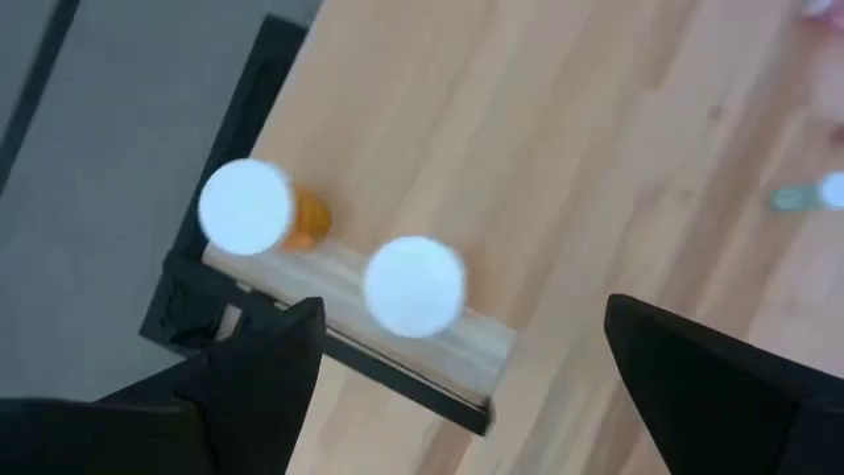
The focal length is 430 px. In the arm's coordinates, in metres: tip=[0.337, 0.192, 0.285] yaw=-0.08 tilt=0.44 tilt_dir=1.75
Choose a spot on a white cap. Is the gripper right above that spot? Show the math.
White cap: at (414, 276)
Where the gripper would land: (474, 293)
Gap right in the picture ≈ -0.025 m
Gap up in the picture ≈ 0.010 m
Picture right, in the arm's axes = (cos(yaw), sin(yaw)) = (cos(-0.08), sin(-0.08)) = (0.997, -0.080)
Picture up, in the arm's axes = (-sin(yaw), cos(yaw)) = (0.080, 0.997)
Move = gap right · picture right + gap up · picture up = -0.025 · (0.997, -0.080) + 0.010 · (0.080, 0.997) = (-0.024, 0.012) m
Goal = tip + move = (0.337, 0.192) + (-0.024, 0.012) = (0.313, 0.204) m
Distance to move = √((-0.024)² + 0.012²) = 0.027 m
Lined up (within 0.02 m)? 0.027 ≥ 0.02, so no
